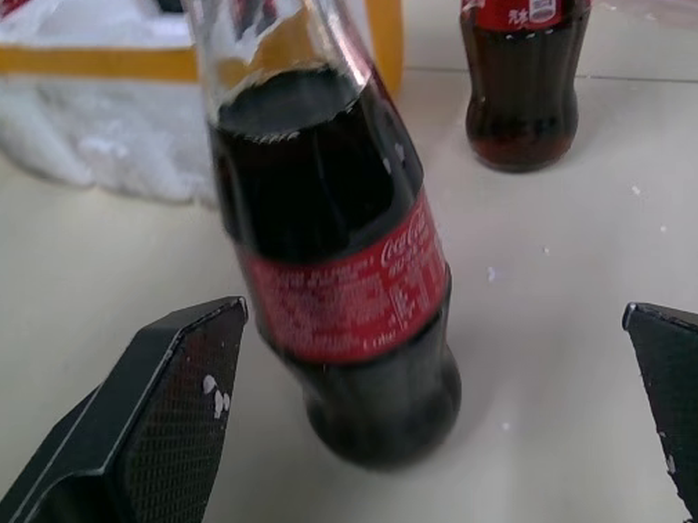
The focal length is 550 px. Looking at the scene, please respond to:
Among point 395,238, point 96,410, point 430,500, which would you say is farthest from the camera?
point 430,500

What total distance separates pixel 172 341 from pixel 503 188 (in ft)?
0.699

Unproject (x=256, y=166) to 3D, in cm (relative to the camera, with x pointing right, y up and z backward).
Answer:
(-1.8, 1.9, -11.1)

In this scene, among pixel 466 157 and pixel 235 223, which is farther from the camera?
pixel 466 157

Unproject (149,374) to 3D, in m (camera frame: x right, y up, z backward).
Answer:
(-0.025, -0.014, -0.068)

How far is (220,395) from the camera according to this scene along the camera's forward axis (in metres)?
0.087

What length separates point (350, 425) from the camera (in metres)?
0.173

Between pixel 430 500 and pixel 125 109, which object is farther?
pixel 125 109

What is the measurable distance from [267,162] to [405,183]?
0.031m

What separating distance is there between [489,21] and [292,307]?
165 mm

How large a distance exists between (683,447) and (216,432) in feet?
0.237

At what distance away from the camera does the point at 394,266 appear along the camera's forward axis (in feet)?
0.407

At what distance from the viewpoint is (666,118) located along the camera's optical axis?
10.49 inches

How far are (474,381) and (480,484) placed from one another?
3.7 centimetres

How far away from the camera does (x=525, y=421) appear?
180 mm

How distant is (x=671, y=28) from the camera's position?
315mm

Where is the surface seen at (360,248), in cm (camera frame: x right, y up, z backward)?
(0.2, 0.3, -11.8)

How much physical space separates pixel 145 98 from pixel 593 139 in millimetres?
211

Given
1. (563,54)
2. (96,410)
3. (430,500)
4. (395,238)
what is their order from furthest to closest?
(563,54) > (430,500) > (395,238) > (96,410)

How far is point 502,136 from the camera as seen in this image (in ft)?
0.855

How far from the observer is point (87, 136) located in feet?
0.943

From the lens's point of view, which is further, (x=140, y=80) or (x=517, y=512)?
(x=140, y=80)

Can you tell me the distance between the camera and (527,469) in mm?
169
